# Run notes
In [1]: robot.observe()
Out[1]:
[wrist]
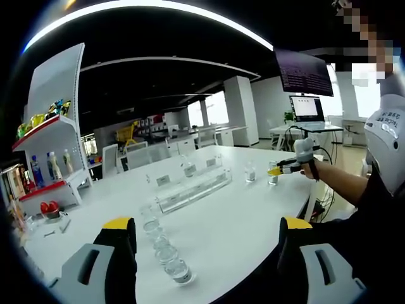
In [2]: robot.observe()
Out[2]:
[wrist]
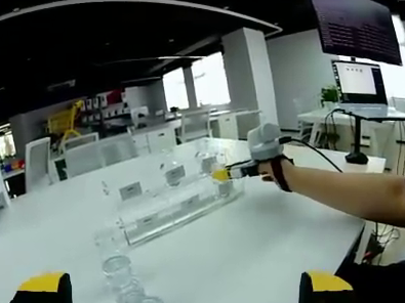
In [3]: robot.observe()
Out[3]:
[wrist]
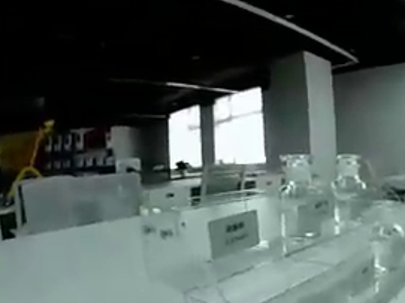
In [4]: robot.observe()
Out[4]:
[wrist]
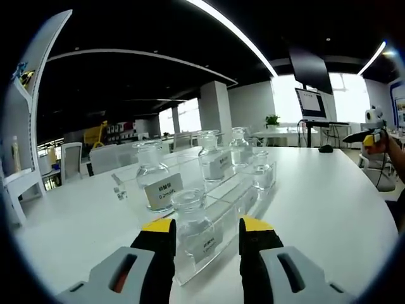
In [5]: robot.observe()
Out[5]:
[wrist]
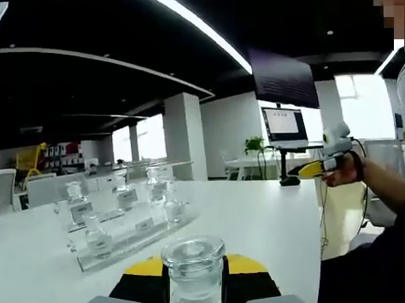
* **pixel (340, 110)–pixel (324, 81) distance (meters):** 0.9
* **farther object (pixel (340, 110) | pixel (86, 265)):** pixel (340, 110)
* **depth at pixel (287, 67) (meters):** 1.0
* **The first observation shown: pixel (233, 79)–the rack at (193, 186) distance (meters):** 4.7
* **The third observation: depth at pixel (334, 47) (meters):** 4.4
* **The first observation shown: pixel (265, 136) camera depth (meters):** 5.2
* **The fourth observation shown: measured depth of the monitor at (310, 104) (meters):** 0.7
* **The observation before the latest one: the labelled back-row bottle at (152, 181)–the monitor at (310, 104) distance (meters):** 1.1
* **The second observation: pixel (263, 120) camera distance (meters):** 4.5
